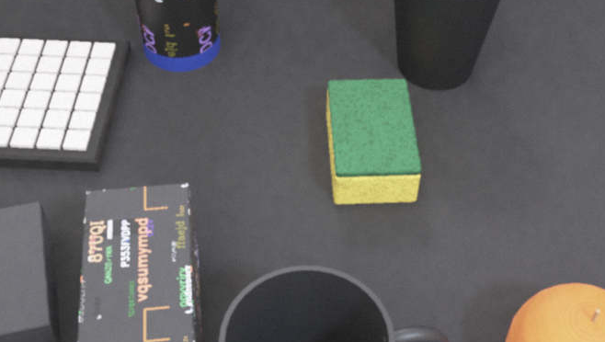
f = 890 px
farther object (the cup at (441,21) | the mug at (318,333)) = The cup.
the box at (140,289) z distance from camera = 19.8 inches.
the point at (521,174) observed depth = 25.8 inches.
sensor-to-sponge at (371,142) distance = 24.7 inches.
nearer of the point at (200,273) and the point at (331,54) = The point at (200,273).
the point at (353,315) depth from viewpoint = 20.1 inches.
the point at (274,150) observed depth = 26.3 inches.
camera depth of the point at (348,308) = 20.0 inches.
